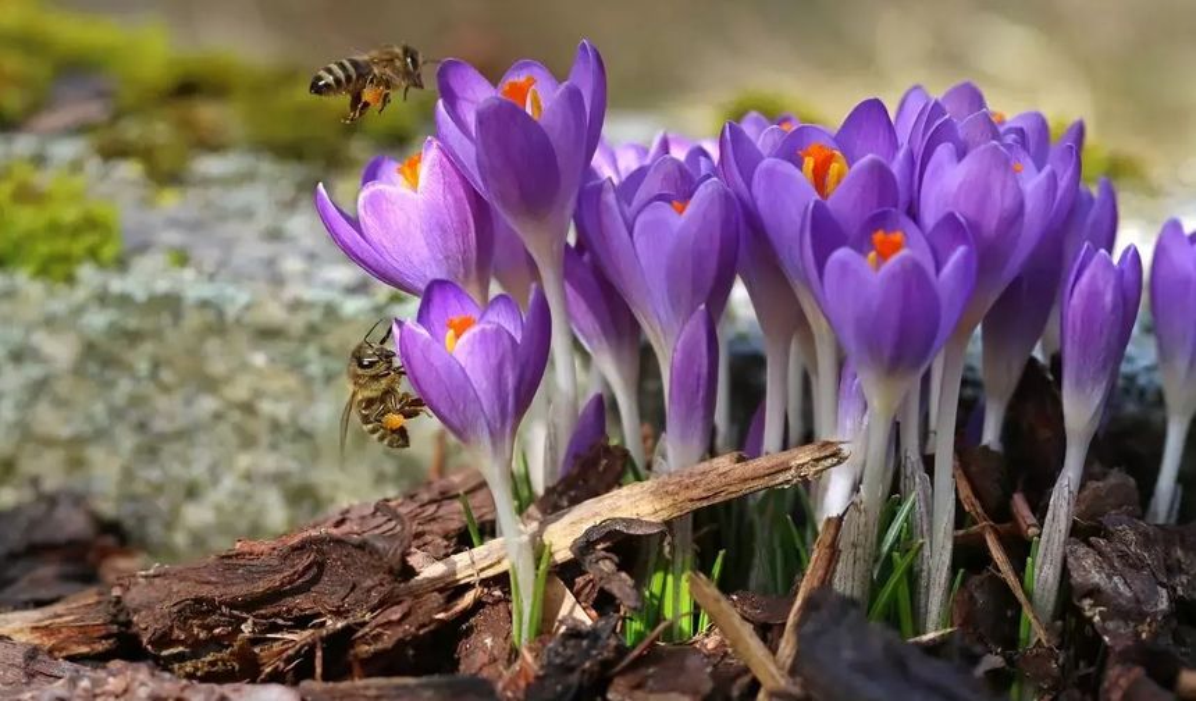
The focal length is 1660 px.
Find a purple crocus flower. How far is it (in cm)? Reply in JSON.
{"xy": [997, 266], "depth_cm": 21.9}
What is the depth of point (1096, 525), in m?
0.234
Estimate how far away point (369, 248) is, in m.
0.237
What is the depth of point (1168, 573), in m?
0.229
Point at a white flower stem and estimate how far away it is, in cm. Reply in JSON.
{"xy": [944, 480], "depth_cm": 23.0}
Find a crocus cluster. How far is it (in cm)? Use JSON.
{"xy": [803, 264], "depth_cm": 21.9}
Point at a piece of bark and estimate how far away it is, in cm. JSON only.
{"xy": [645, 508], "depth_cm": 23.4}
